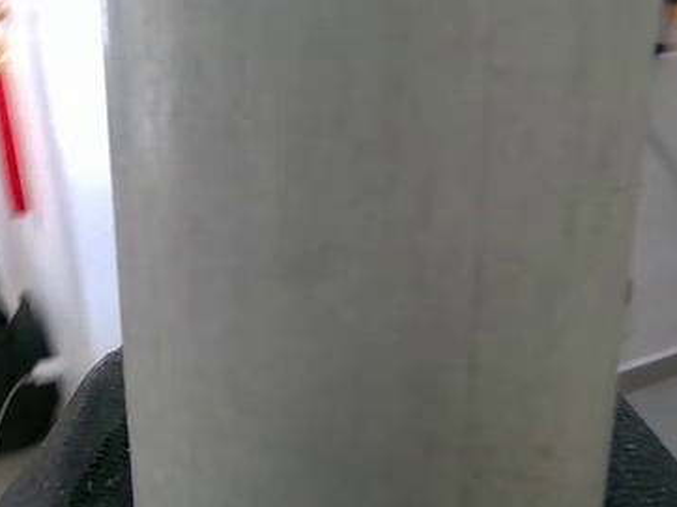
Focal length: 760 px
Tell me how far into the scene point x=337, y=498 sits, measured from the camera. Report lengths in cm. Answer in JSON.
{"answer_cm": 5}

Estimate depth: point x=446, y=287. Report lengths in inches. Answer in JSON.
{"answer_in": 2}

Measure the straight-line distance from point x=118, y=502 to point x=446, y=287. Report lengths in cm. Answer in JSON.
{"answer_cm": 3}

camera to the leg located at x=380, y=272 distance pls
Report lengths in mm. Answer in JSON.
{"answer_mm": 52}

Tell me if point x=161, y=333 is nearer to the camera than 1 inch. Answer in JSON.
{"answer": false}

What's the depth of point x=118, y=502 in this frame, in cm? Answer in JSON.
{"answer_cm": 6}

